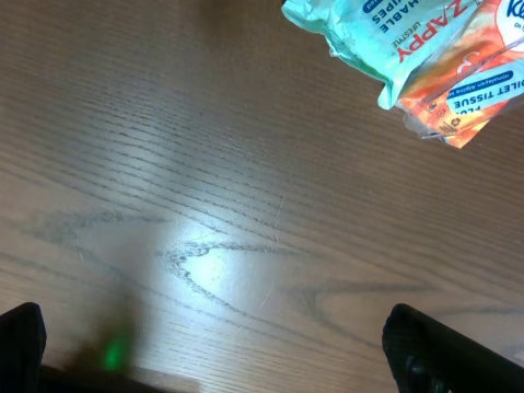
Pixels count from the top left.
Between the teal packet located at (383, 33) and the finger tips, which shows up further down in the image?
the finger tips
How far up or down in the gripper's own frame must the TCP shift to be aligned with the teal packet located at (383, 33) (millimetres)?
up by 68 mm
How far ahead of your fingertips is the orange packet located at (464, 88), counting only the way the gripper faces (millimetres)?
124 mm
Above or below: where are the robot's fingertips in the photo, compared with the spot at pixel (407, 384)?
above
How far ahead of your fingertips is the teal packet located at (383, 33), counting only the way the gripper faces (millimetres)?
119 mm
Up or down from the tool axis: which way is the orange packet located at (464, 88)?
up
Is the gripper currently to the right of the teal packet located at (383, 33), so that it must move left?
no
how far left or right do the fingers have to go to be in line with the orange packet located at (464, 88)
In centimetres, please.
right by 13.4 cm
